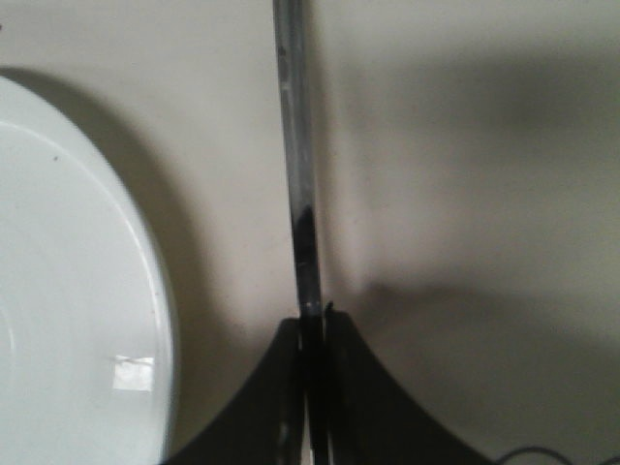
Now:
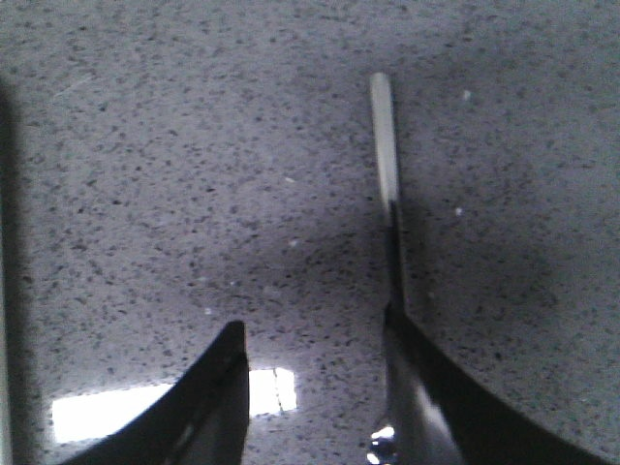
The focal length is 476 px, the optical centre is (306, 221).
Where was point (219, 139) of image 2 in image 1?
out of view
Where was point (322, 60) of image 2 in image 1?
out of view
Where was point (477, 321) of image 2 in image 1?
out of view
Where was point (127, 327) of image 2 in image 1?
out of view
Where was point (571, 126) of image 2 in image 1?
out of view
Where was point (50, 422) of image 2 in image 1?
out of view
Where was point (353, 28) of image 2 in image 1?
out of view
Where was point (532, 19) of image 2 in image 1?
out of view
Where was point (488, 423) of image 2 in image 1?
on the gripper
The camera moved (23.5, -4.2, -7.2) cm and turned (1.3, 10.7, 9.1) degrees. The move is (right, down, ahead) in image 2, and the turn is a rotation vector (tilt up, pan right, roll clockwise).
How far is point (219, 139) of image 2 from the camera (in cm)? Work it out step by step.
In image 1: out of view, so can't triangulate
Depth ≈ 21.1 cm
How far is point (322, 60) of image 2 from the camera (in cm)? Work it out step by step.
In image 1: out of view, so can't triangulate
Depth ≈ 21.3 cm
